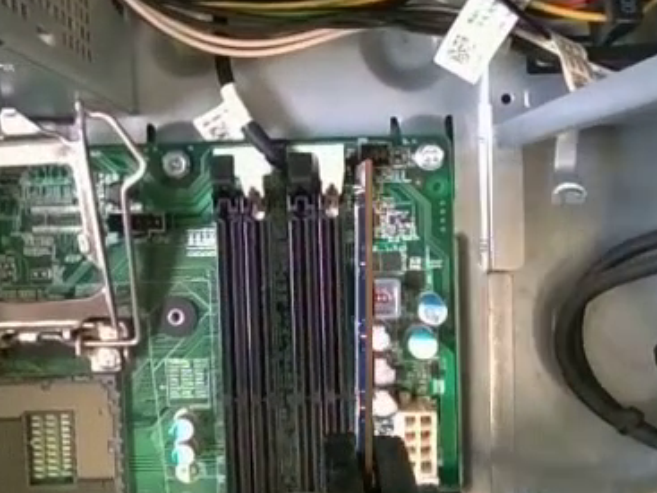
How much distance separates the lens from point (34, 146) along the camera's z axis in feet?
0.568

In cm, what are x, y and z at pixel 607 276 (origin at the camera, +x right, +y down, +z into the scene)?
(8.2, 0.9, 21.0)

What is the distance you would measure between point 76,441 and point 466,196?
0.439 ft

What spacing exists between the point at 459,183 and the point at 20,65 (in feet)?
0.412

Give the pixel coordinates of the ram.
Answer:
(364, 303)

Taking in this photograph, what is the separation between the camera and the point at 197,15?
7.58 inches

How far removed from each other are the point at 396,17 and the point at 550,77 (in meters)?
0.049

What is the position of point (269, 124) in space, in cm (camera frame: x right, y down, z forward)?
(-1.8, -3.6, 20.8)

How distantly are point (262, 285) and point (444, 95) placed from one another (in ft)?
0.256

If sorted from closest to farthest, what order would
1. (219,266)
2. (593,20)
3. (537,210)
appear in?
1. (593,20)
2. (219,266)
3. (537,210)

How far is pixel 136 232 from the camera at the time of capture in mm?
196

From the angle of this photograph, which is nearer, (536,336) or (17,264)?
(17,264)

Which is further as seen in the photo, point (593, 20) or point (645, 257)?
point (645, 257)

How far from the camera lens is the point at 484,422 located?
0.218m

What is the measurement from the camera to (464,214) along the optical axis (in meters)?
0.211

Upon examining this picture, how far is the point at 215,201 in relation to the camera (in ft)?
0.612

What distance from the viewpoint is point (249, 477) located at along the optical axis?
0.656 ft

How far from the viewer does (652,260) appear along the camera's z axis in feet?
0.675
